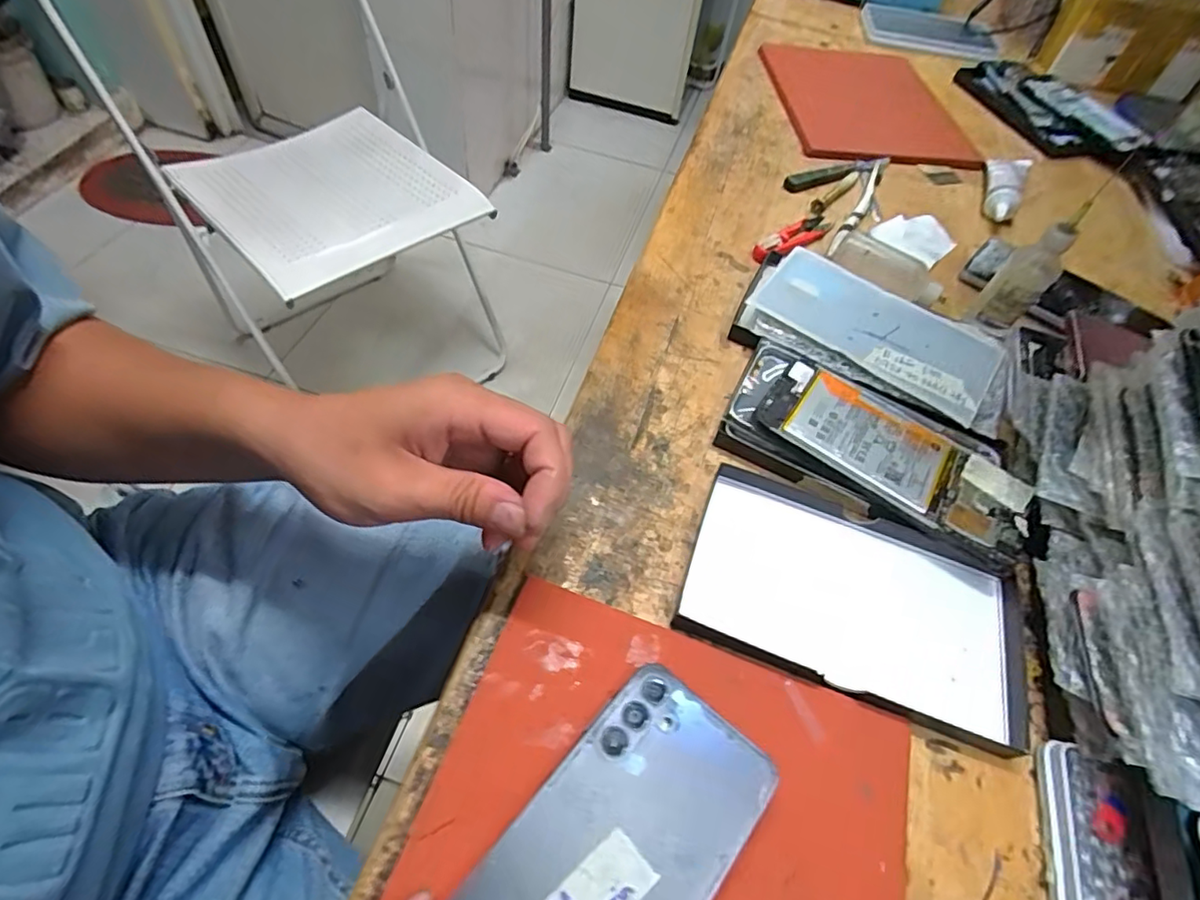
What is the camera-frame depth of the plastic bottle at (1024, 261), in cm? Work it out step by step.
Edge pixels: (1091, 202), (980, 325)
Physical size parallel to the image plane ~ 12.2 cm
Size in the image = sqrt((1091 - 980)**2 + (325 - 202)**2) = 166 px
Focal length ~ 580 px
Distance from the camera = focal length * physical size / size in the image = 580 * 12.2 / 166 = 42.6 cm
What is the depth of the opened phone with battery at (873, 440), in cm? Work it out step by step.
Edge pixels: (733, 393), (1026, 527)
Physical size parallel to the image plane ~ 19.9 cm
Size in the image = sqrt((1026 - 733)**2 + (527 - 393)**2) = 322 px
Distance from the camera = focal length * physical size / size in the image = 580 * 19.9 / 322 = 35.8 cm
